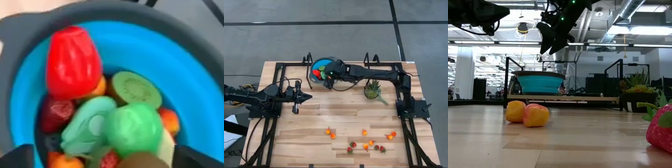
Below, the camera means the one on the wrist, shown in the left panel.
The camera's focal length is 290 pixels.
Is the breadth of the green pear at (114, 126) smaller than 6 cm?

yes

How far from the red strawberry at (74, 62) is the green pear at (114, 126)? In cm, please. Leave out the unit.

6.0

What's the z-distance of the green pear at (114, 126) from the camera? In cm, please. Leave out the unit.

23.4

